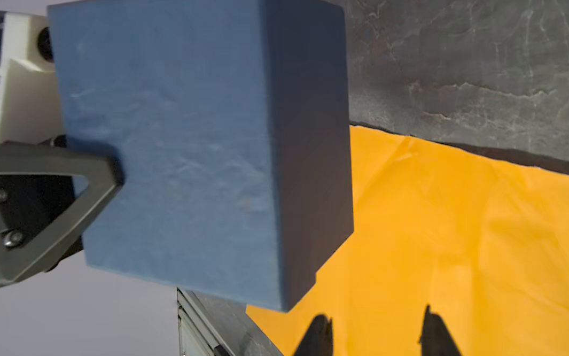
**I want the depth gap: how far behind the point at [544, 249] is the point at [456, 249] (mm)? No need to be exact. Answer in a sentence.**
The point at [456, 249] is farther by 54 mm.

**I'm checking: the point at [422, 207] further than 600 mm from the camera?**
no

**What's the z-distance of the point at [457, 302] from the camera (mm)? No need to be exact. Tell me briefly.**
245 mm.

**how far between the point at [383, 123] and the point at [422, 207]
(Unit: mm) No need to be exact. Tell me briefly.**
Straight line: 70 mm.

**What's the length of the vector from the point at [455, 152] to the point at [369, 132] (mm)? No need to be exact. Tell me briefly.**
Straight line: 85 mm.

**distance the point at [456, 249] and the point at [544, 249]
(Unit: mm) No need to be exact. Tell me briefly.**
About 62 mm, straight-line.

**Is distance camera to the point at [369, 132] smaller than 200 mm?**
no

